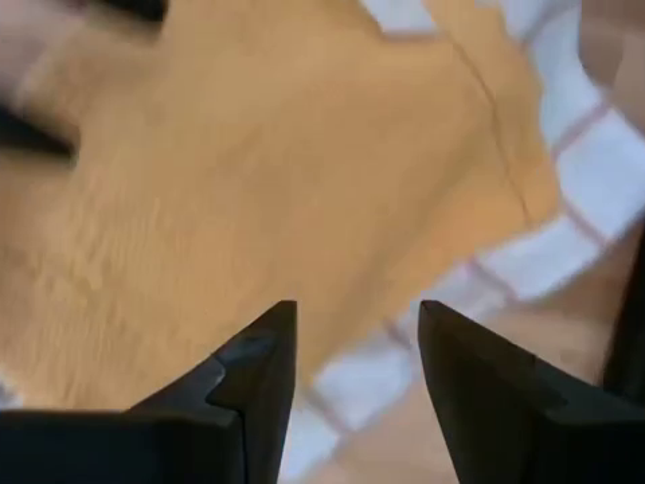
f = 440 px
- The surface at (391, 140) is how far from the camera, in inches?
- It's about 7.9 inches away.
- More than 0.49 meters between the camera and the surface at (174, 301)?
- Nope.
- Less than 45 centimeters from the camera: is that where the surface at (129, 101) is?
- Yep.
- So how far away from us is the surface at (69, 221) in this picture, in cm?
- 20.1 centimeters, roughly.
